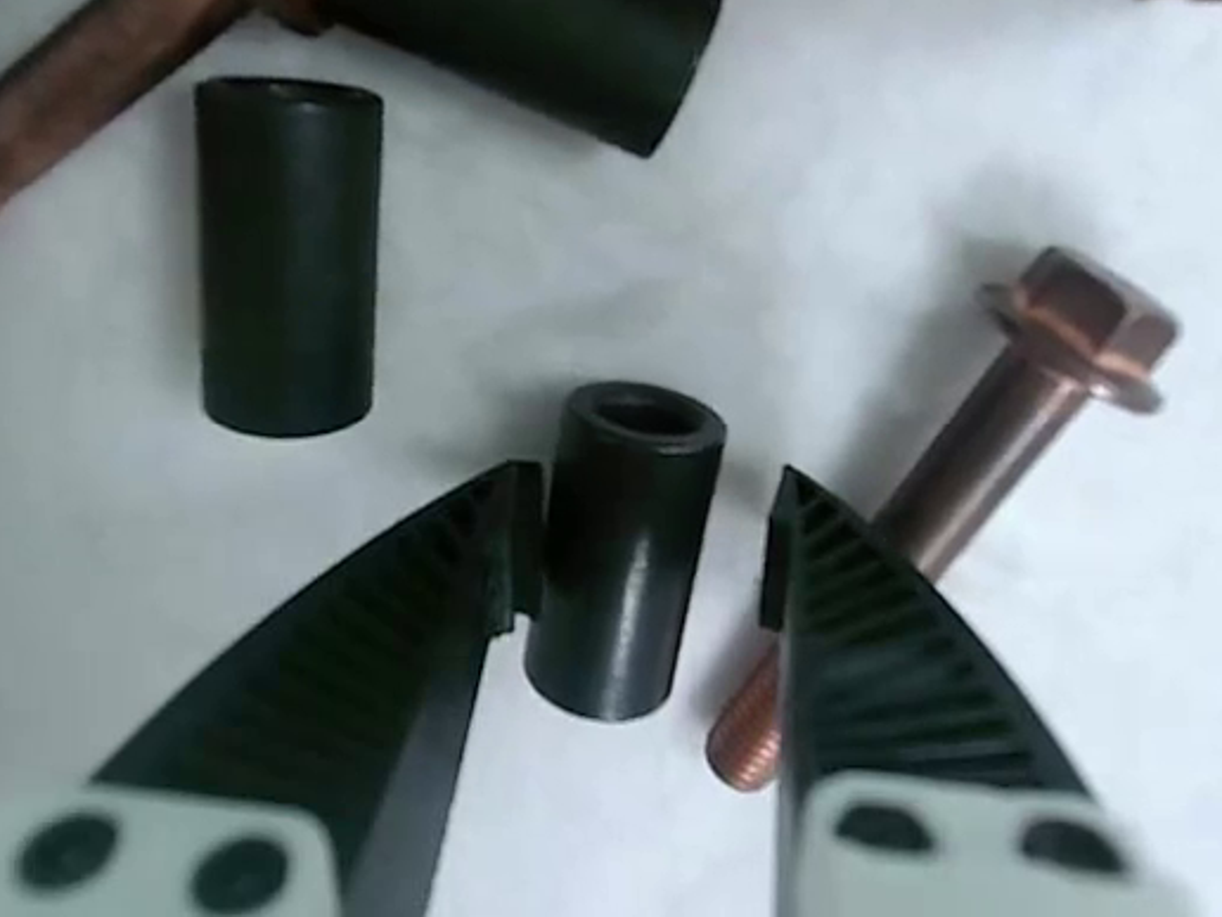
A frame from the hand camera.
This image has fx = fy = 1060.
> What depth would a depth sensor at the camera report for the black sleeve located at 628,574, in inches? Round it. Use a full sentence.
Measured from the camera, the black sleeve located at 628,574 is 5 in away.
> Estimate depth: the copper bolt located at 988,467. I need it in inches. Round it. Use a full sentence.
As far as I can tell, the copper bolt located at 988,467 is 4 in from the camera.
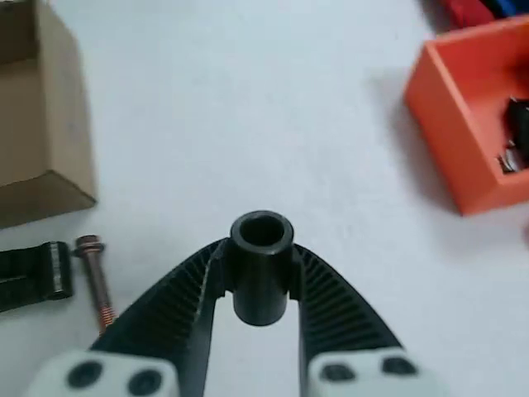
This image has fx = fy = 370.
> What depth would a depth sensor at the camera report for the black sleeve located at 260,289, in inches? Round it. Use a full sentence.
Measured from the camera, the black sleeve located at 260,289 is 5 in away.
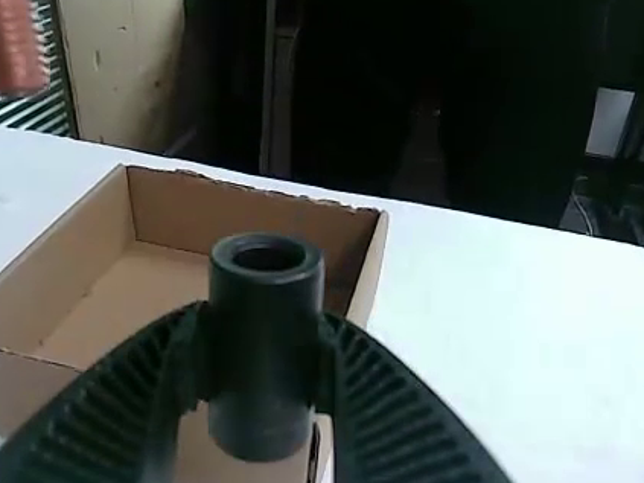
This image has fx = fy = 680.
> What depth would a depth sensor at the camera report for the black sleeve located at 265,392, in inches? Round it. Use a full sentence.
Measured from the camera, the black sleeve located at 265,392 is 5 in away.
